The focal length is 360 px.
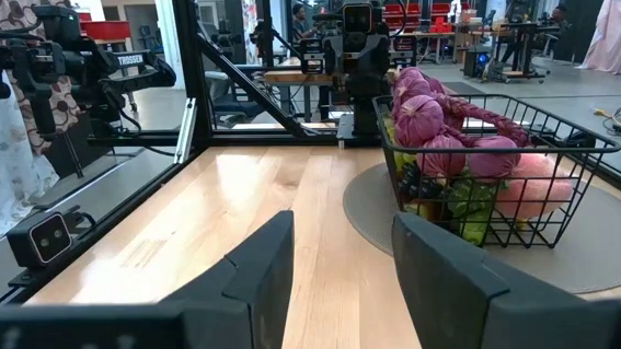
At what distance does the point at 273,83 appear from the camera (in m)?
1.973

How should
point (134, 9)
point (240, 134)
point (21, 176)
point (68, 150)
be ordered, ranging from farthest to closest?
point (134, 9)
point (68, 150)
point (21, 176)
point (240, 134)

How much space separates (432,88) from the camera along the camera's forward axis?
1.562ft

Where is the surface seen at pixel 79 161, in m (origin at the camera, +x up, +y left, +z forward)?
(0.093, 1.626, 2.520)

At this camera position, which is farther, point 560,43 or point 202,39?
point 560,43

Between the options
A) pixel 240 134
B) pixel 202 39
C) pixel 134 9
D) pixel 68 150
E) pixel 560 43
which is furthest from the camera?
pixel 560 43

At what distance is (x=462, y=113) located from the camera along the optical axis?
16.49 inches

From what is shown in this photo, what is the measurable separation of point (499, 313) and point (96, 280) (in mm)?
415

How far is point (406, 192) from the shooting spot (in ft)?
1.396

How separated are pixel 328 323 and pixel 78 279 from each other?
26.8cm

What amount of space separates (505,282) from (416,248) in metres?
0.026

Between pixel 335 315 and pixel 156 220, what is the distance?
29.6cm

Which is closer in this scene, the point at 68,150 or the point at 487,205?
the point at 487,205

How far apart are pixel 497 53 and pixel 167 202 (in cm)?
570.9

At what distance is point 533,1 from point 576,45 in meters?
1.051

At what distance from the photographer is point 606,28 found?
490.4 cm

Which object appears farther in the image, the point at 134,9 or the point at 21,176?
the point at 134,9

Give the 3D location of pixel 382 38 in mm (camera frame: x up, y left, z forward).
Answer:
(208, -111, 539)

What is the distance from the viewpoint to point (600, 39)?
16.341ft

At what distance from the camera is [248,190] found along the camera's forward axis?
0.566m

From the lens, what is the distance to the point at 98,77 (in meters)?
0.698

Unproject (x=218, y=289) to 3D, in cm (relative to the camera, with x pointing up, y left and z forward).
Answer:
(-2.0, 1.6, 6.2)

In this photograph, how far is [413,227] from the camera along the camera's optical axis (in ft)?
0.310
